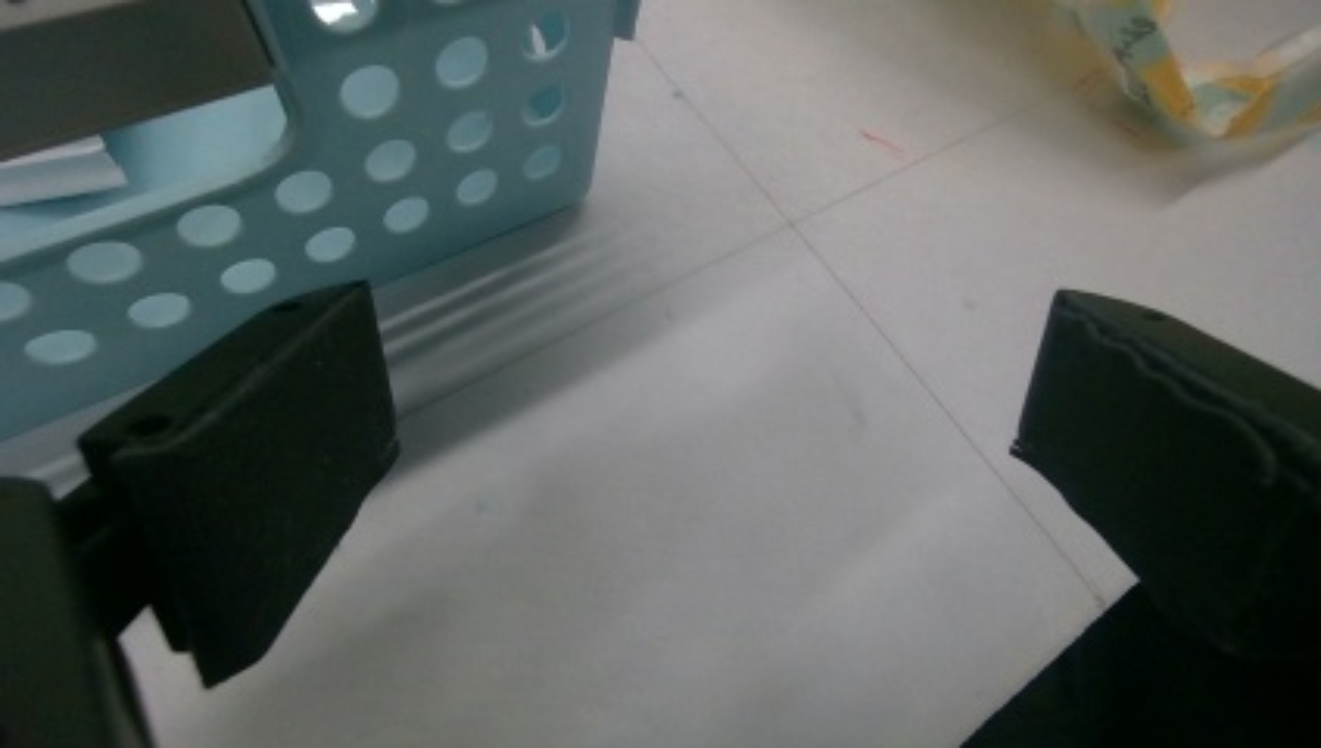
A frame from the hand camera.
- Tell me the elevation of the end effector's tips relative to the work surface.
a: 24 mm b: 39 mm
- b
